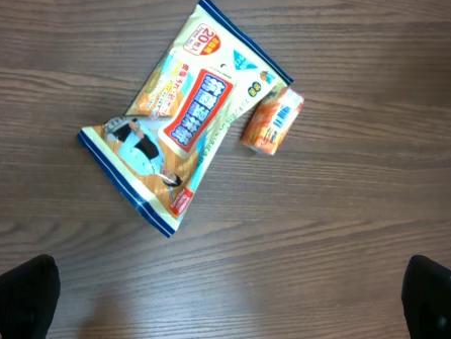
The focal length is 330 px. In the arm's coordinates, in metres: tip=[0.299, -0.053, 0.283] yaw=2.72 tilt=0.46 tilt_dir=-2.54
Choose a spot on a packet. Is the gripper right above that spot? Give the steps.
Packet: pixel (153, 147)
Where the gripper would land: (162, 176)
Gap right in the picture ≈ -0.009 m
Gap up in the picture ≈ 0.029 m
Picture right, in the arm's axes = (cos(yaw), sin(yaw)) = (cos(2.72), sin(2.72)) = (-0.912, 0.409)
Picture up, in the arm's axes = (-sin(yaw), cos(yaw)) = (-0.409, -0.912)
Move = gap right * picture right + gap up * picture up = -0.009 * (-0.912, 0.409) + 0.029 * (-0.409, -0.912) = (-0.004, -0.030) m
Goal = tip + move = (0.299, -0.053) + (-0.004, -0.030) = (0.295, -0.083) m
Distance to move = sqrt((-0.004)^2 + (-0.030)^2) = 0.030 m
Lined up (within 0.02 m)? 0.030 >= 0.02, so no
